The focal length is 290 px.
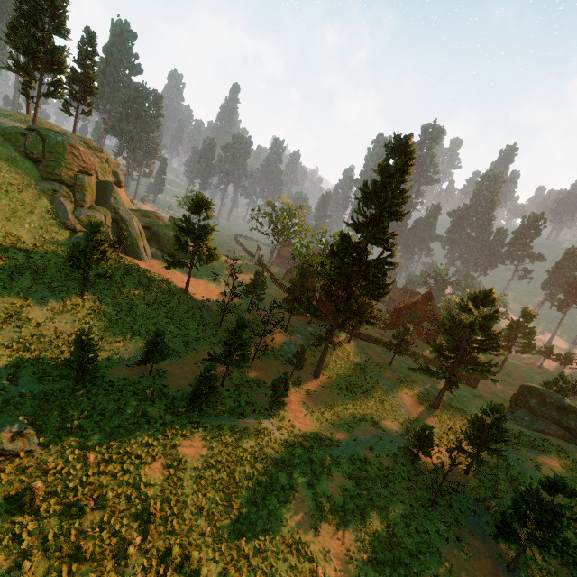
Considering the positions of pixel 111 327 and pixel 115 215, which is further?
pixel 115 215

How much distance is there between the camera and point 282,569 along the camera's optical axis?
39.2 ft

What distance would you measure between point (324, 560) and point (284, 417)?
417 inches

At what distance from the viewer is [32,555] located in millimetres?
8570

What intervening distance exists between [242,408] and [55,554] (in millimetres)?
13592

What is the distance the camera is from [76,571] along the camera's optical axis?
28.8ft

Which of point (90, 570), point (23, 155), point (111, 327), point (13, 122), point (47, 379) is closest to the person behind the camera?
point (90, 570)

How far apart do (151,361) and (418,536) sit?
20.7 meters

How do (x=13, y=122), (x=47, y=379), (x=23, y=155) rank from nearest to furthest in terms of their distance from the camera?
(x=47, y=379)
(x=23, y=155)
(x=13, y=122)

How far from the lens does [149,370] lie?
70.8ft

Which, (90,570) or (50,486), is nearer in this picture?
(90,570)

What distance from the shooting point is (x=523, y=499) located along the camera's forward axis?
15.6 m

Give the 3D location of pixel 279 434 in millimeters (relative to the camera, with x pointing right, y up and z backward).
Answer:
(-676, -10401, -20609)

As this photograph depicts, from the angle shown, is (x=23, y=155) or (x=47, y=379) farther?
(x=23, y=155)

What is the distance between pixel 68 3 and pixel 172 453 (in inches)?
1918

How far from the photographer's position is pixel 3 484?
10.0m

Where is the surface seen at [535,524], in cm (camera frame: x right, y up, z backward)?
(1237, -1183, -1448)

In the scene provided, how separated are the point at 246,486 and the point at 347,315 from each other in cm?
1588

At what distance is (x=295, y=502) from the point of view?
15.3m

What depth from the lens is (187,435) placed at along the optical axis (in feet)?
52.9

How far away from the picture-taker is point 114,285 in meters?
26.9

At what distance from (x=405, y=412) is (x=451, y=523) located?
12713 millimetres

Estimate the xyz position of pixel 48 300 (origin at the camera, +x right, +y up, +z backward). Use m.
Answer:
(-17.20, -0.87, -20.66)
